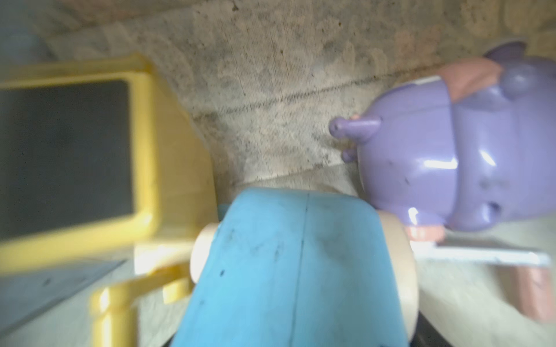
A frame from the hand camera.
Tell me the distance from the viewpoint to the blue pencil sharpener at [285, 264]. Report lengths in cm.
5.9 cm
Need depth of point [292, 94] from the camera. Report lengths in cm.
13.1 cm
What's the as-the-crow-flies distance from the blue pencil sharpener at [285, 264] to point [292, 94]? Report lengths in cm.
10.5 cm
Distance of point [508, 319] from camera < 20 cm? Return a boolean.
True
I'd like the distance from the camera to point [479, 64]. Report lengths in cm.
7.8 cm
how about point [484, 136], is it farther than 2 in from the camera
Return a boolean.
True
